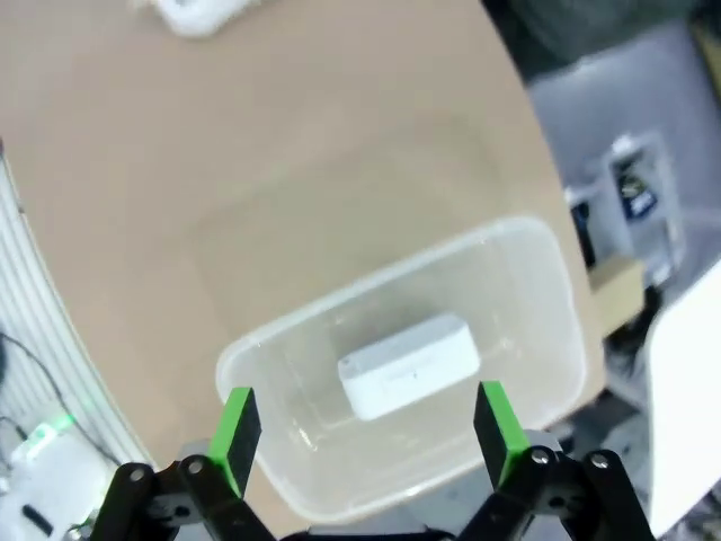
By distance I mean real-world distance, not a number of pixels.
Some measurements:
What is the Euclidean distance between the point at 138,303 and the point at 123,171? Roughly is fine. Say it as you would aloud. -> Fifteen centimetres.
Say the depth of the point at 138,303. Roughly is fine. Say it as you would aloud. -> Forty-one centimetres.
Along the viewing direction, how far away is the point at 82,442? Roughly is fine. Say it as you would aloud. -> Fifty-five centimetres.
How far into the scene is the point at 469,161, counting from the camera? Roughly is fine. Say it as you would aloud. -> Forty-two centimetres.
Compare the depth of the point at 461,502 and the point at 676,216; which is closer to the camera? -> The point at 461,502.
Which is closest to the camera between the point at 123,171 and the point at 508,334? -> The point at 123,171.
Measure how far the point at 461,502 and the point at 676,216 are from each other. Roughly is fine. Say it as you would aloud. -> One hundred fifty-one centimetres.
